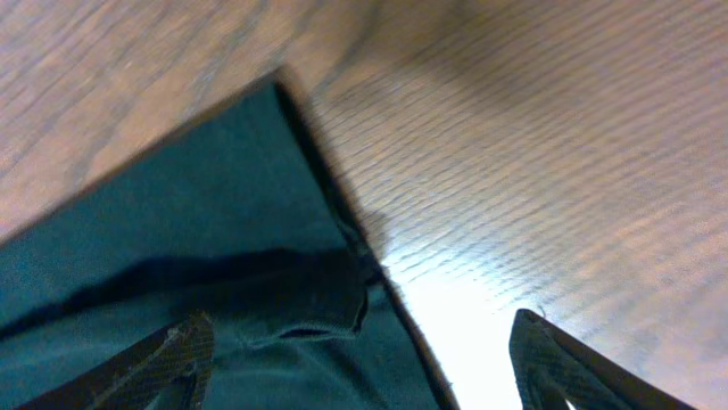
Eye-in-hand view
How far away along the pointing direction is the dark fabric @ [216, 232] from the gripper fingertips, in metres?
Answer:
Around 0.088 m.
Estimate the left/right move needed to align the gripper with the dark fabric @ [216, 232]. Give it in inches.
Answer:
Left 2.8 in.
